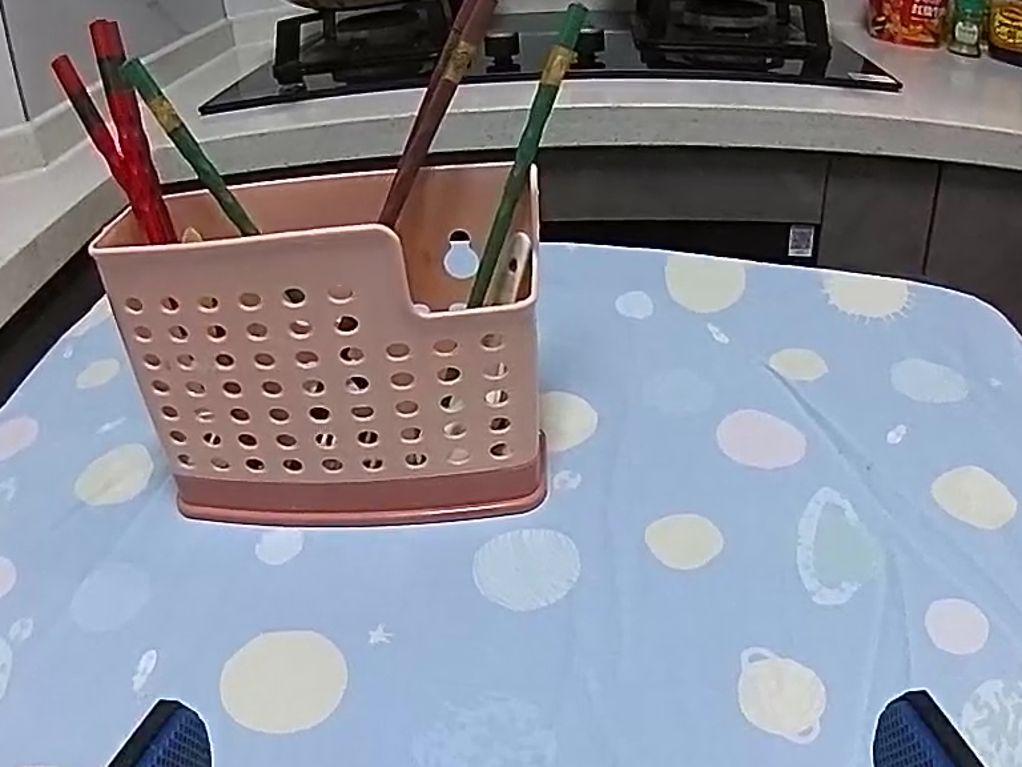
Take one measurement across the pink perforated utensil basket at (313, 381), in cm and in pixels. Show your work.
True size ≈ 15.7 cm
Edges: (310, 178), (338, 522)
Apparent size = sqrt((338 - 310)^2 + (522 - 178)^2) = 345 px
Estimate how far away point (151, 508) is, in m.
0.39
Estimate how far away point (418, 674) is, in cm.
31.1
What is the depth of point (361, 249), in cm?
29.0
